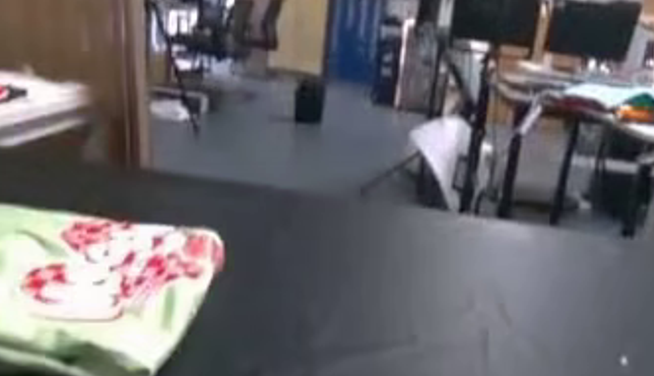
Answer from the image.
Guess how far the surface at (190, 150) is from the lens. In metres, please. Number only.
4.218
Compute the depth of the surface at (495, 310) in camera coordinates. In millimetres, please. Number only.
543
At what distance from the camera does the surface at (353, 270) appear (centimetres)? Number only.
59.8
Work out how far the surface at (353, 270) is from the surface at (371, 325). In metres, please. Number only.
0.105
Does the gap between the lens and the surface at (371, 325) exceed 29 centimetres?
Yes.
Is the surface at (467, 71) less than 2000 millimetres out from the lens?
No.
